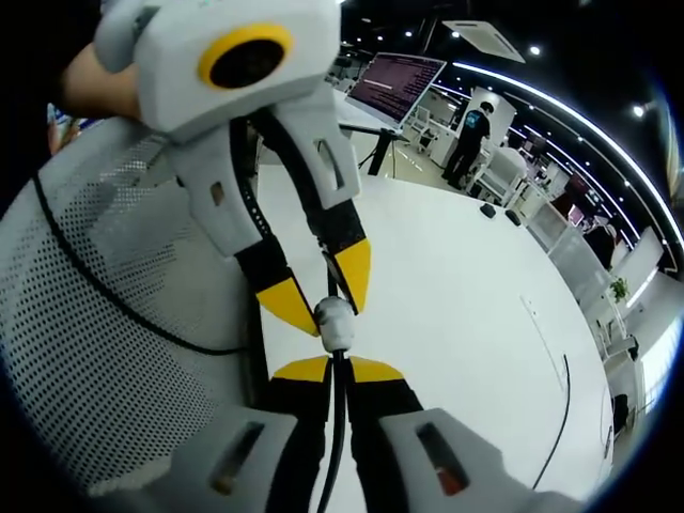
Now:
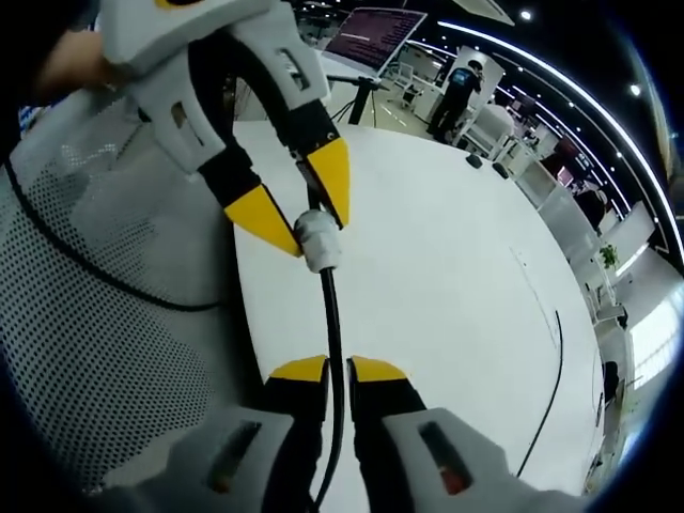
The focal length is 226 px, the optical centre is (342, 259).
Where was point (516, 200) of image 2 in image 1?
[528, 249]
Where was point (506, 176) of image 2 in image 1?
[518, 223]
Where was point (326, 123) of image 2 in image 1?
moved
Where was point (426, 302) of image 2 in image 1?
[436, 356]
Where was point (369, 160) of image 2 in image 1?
[387, 214]
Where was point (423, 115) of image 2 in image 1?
[439, 161]
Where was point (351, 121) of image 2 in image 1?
[370, 171]
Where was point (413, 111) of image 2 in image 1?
[429, 156]
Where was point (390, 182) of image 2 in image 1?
[407, 236]
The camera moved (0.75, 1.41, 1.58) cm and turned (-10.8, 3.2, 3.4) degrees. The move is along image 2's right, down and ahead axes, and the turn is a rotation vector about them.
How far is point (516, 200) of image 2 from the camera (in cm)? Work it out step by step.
In image 1: (528, 249)
Lens distortion: too large to triangulate
Depth ≈ 68.7 cm
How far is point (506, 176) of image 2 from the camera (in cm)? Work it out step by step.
In image 1: (518, 223)
Lens distortion: too large to triangulate
Depth ≈ 78.3 cm
